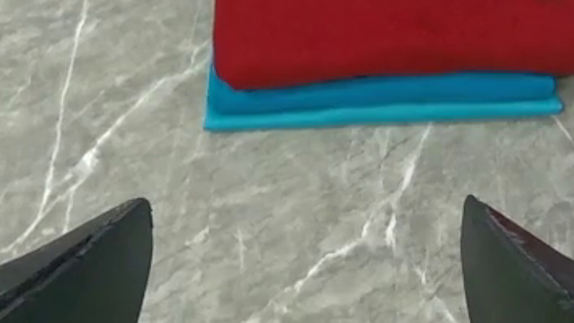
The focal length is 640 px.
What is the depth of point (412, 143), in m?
0.42
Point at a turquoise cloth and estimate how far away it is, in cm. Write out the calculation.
Position in the image: (472, 85)
Edge pixels: (209, 92), (553, 94)
Size in the image = √((553 - 209)² + (94 - 92)²) = 344 px
Real size ≈ 22.4 cm
Distance from the camera = focal length × real size / size in the image = 640 × 22.4 / 344 = 41.7 cm
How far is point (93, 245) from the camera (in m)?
0.11
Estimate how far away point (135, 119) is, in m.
0.46
